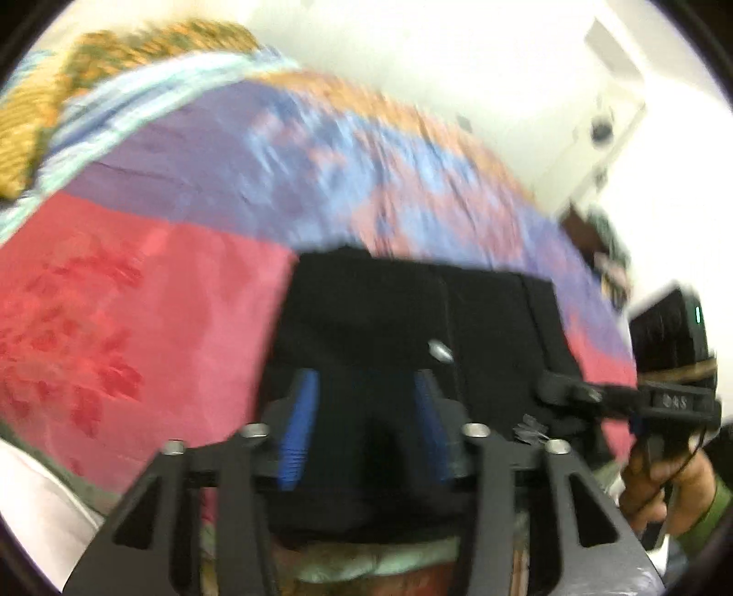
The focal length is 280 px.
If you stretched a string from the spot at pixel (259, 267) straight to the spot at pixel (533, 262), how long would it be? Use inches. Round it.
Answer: 20 in
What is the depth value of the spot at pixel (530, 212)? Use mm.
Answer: 711 mm
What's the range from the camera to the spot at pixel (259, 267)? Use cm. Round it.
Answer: 22 cm
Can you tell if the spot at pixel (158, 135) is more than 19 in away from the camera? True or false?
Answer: false
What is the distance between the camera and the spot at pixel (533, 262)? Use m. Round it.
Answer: 0.49 m
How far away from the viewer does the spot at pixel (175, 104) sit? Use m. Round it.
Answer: 0.33 m
